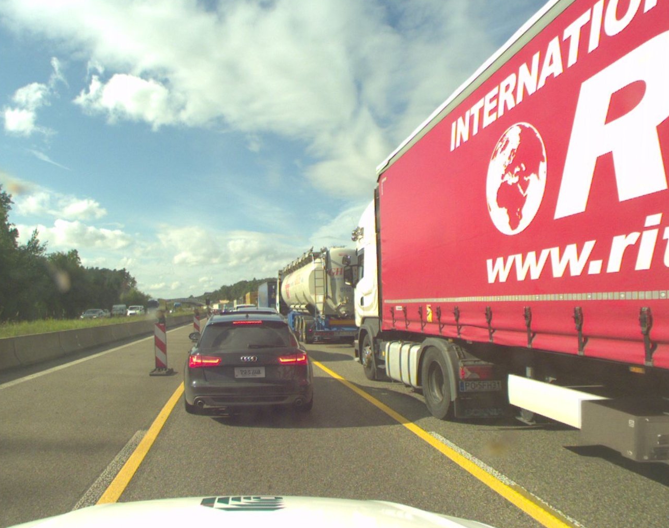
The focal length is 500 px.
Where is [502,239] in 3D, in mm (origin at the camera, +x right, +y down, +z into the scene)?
(1587, -219, 5414)

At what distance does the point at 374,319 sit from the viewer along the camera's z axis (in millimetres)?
10305

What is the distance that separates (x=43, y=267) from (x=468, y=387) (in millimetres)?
79431

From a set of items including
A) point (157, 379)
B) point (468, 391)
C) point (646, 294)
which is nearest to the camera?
point (646, 294)

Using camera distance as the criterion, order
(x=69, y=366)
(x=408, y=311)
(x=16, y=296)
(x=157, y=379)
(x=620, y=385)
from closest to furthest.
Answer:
(x=620, y=385)
(x=408, y=311)
(x=157, y=379)
(x=69, y=366)
(x=16, y=296)

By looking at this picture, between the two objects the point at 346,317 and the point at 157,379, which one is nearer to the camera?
the point at 157,379

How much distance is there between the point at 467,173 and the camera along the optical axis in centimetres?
616

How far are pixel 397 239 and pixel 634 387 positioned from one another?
14.6 ft

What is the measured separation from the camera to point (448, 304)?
21.6 feet

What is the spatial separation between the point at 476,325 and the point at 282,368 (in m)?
2.36

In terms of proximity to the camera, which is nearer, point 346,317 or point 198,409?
point 198,409

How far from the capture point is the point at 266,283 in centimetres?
4839

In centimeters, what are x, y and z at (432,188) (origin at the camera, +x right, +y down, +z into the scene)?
(122, -96, 715)

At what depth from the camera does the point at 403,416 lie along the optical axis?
6.94 m

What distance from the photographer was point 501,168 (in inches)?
215

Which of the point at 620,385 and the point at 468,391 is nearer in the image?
the point at 620,385

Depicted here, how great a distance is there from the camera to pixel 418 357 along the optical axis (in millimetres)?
7769

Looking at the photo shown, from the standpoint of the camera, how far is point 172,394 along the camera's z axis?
834cm

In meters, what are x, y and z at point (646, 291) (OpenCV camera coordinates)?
(1.94, 0.19, 3.68)

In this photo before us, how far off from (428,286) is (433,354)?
923 mm

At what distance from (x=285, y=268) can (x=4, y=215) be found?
132 feet

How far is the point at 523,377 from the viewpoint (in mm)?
6403

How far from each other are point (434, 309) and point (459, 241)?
44.0 inches
